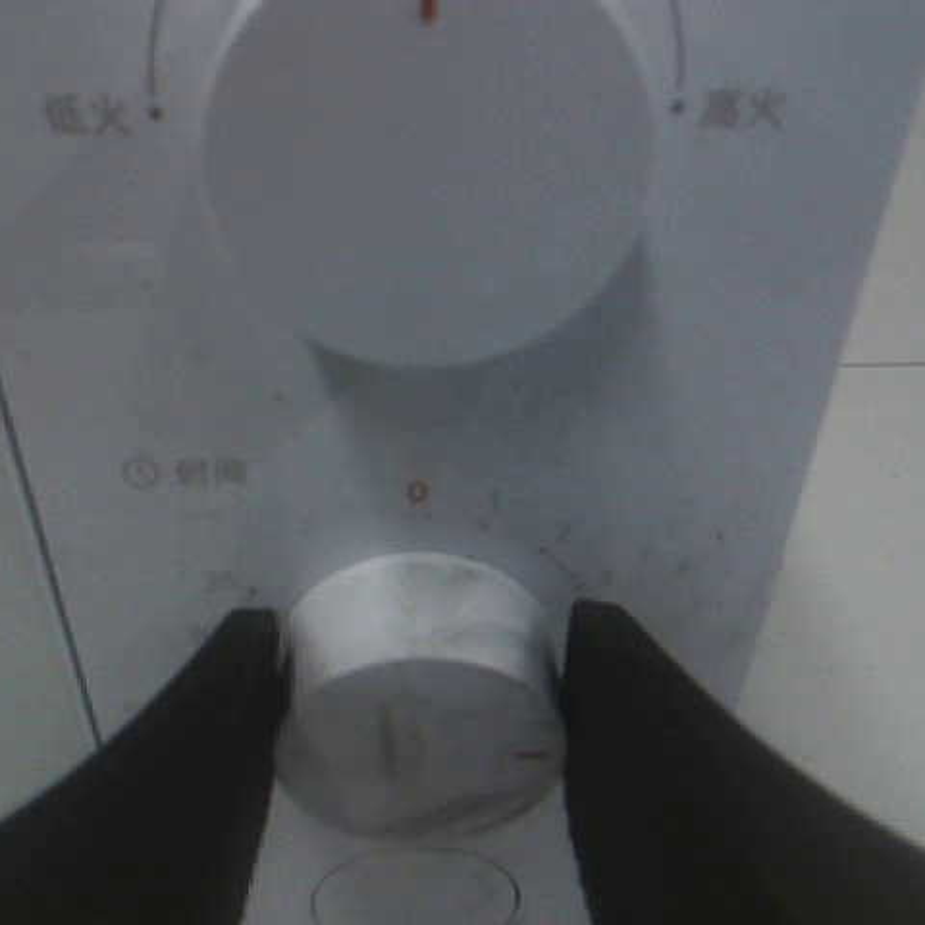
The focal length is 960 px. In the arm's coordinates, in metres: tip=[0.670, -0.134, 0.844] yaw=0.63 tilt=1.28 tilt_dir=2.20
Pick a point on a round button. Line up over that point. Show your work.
Round button: at (417, 897)
Going straight down, the gripper lands at: (417, 674)
Gap right in the picture ≈ 0.002 m
Gap up in the picture ≈ 0.001 m
Picture right, in the arm's axes = (cos(yaw), sin(yaw)) = (cos(0.63), sin(0.63)) = (0.808, 0.589)
Picture up, in the arm's axes = (-sin(yaw), cos(yaw)) = (-0.589, 0.808)
Move = gap right * picture right + gap up * picture up = 0.002 * (0.808, 0.589) + 0.001 * (-0.589, 0.808) = (0.001, 0.002) m
New position = tip + move = (0.670, -0.134) + (0.001, 0.002) = (0.671, -0.132) m
Distance to move = sqrt(0.001^2 + 0.002^2) = 0.002 m
Lined up to begin with (within 0.02 m)? 0.002 < 0.02, so yes
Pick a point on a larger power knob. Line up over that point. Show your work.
Larger power knob: at (424, 174)
Going straight down, the gripper lands at: (417, 674)
Gap right in the picture ≈ -0.001 m
Gap up in the picture ≈ 0.004 m
Picture right, in the arm's axes = (cos(yaw), sin(yaw)) = (cos(0.63), sin(0.63)) = (0.808, 0.589)
Picture up, in the arm's axes = (-sin(yaw), cos(yaw)) = (-0.589, 0.808)
Move = gap right * picture right + gap up * picture up = -0.001 * (0.808, 0.589) + 0.004 * (-0.589, 0.808) = (-0.003, 0.003) m
New position = tip + move = (0.670, -0.134) + (-0.003, 0.003) = (0.667, -0.131) m
Distance to move = sqrt((-0.003)^2 + 0.003^2) = 0.004 m
Lined up to begin with (within 0.02 m)? 0.004 < 0.02, so yes
